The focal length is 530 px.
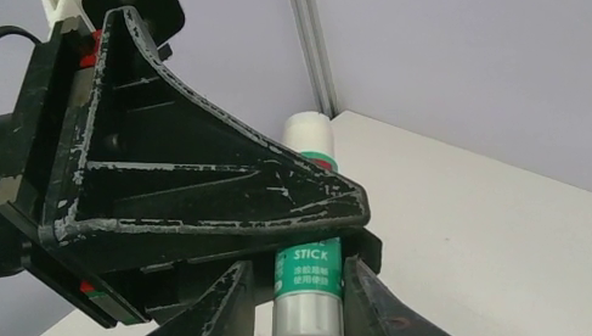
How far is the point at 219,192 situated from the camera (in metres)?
0.15

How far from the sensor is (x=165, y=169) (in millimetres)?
157

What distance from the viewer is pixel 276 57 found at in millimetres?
915

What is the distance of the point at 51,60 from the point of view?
18.2 centimetres

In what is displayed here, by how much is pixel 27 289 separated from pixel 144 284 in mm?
686

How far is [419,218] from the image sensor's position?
733mm

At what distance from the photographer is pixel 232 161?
0.16 metres

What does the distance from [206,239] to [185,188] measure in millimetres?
20

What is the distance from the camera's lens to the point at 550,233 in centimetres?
66.0

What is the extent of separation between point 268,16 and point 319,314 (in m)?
0.81

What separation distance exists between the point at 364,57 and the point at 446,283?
41.5 centimetres

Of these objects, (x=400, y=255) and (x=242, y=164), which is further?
(x=400, y=255)

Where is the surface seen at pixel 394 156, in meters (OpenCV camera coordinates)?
(0.161, -0.018, 0.862)

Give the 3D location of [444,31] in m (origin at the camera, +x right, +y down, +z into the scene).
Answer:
(0.204, -0.187, 0.734)

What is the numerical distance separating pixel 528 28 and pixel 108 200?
2.021 feet

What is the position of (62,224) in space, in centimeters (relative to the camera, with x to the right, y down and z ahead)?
(-6.1, 1.5, 13.7)

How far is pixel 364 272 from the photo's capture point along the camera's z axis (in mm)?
129

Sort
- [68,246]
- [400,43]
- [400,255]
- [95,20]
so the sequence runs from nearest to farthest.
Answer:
[68,246] → [95,20] → [400,255] → [400,43]

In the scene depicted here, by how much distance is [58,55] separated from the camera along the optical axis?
0.18 metres

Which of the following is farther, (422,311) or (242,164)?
(422,311)

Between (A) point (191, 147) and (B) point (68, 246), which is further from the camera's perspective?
(A) point (191, 147)

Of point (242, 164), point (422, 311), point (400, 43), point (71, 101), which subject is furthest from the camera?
point (400, 43)

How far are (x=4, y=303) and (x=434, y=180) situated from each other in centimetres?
65.4
